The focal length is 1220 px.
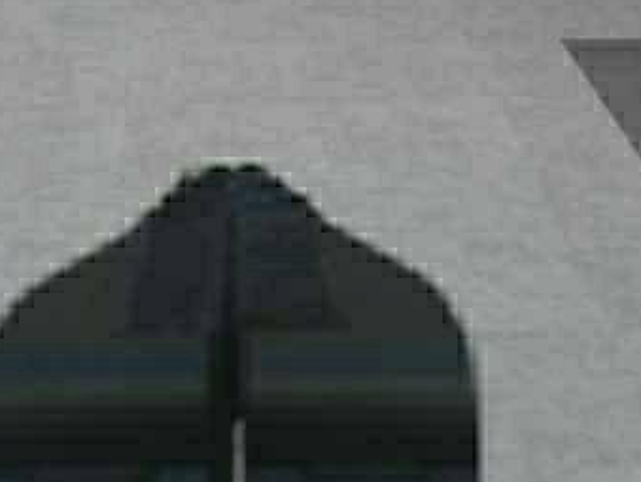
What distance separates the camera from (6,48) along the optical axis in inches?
105.65

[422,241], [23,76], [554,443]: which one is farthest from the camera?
[23,76]

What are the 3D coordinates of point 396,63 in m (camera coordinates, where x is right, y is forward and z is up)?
(0.164, 2.679, 0.390)

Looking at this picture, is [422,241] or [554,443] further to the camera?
[422,241]

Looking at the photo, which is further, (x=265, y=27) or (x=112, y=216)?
(x=265, y=27)

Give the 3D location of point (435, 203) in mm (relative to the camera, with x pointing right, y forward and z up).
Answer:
(205, 2211, 68)

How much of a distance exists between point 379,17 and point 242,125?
638mm

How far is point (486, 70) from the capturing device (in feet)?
8.754

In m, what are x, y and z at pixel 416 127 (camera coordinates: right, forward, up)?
(0.190, 2.437, 0.225)

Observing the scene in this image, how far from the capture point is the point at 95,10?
287.5cm

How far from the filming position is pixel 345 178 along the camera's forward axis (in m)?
2.266

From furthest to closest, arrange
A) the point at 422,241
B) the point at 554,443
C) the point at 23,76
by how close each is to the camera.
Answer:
1. the point at 23,76
2. the point at 422,241
3. the point at 554,443

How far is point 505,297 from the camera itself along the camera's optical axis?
1.984m

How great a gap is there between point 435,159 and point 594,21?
0.822 m

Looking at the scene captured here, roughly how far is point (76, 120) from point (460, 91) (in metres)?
0.800

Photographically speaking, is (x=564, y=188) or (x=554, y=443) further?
(x=564, y=188)

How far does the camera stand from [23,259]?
6.619ft

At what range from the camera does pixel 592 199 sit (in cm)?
224.3

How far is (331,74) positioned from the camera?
8.624 ft

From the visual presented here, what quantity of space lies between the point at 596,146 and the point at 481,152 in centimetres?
23.6

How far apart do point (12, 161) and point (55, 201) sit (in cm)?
16.7

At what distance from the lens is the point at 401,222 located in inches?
84.84

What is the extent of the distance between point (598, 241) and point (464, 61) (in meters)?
0.713
